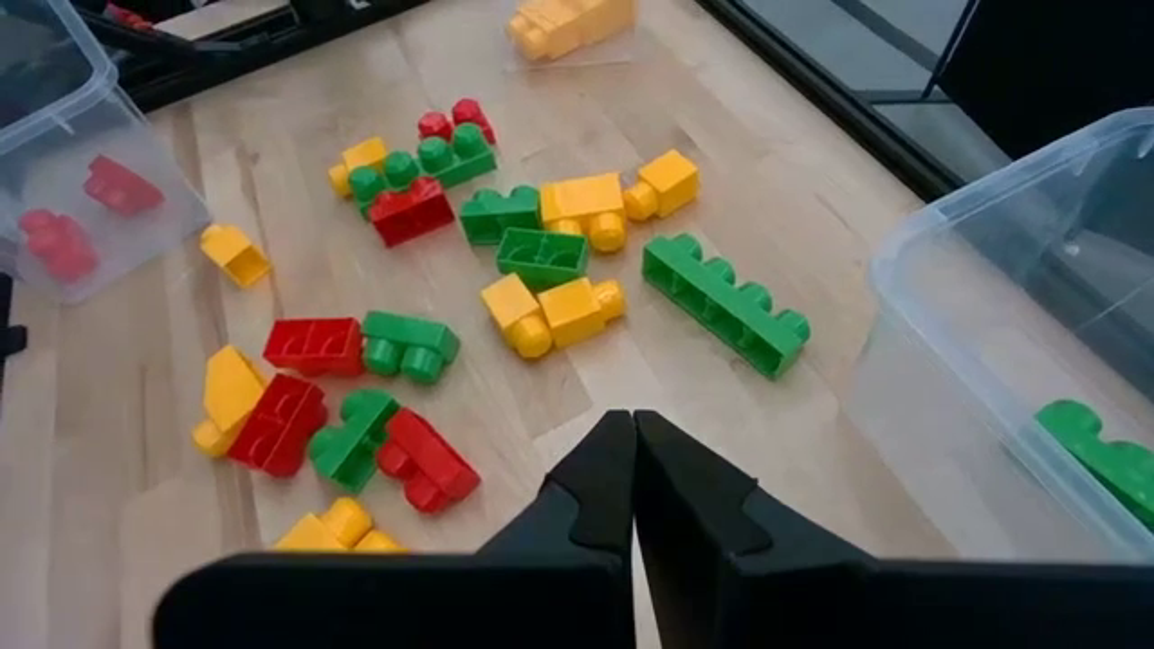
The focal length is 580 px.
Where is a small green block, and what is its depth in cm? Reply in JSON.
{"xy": [410, 345], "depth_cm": 40.7}
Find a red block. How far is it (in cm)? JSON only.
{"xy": [419, 458], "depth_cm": 36.0}
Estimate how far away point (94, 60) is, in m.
0.428
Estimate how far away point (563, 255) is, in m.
0.426
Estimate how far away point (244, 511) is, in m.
0.388
